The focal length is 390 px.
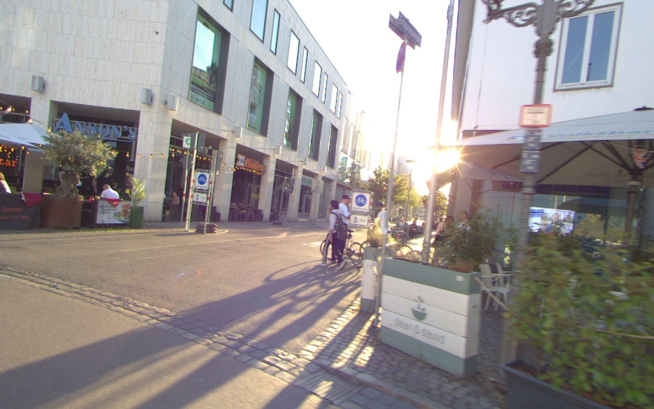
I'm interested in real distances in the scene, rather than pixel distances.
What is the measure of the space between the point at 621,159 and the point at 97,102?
17.1 metres

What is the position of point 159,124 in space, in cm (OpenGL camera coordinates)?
(-664, 305, -1573)

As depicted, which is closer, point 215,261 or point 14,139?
point 215,261

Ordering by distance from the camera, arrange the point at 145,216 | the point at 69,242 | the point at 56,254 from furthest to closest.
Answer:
the point at 145,216 → the point at 69,242 → the point at 56,254

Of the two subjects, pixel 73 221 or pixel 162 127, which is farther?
pixel 162 127

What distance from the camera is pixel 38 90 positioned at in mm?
15505

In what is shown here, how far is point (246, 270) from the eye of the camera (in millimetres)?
8312

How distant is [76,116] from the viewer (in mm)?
18892

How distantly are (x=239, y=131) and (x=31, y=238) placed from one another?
13.0 m

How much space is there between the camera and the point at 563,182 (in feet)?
27.4

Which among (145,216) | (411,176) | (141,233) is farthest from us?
(411,176)

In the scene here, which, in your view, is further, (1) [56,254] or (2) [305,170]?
(2) [305,170]

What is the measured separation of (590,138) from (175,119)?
15.5 m

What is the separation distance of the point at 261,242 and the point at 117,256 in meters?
6.30

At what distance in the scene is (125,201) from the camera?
1273 cm

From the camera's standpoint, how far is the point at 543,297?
3105 mm

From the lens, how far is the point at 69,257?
7424 millimetres

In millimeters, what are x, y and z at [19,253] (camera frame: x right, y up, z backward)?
(-5724, -873, -7326)

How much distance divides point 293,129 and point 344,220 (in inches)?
818

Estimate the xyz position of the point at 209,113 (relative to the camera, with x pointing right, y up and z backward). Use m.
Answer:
(-5.59, 4.17, -18.87)

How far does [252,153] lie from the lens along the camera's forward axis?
1015 inches

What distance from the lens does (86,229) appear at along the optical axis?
11642mm

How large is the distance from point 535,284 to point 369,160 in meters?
72.7
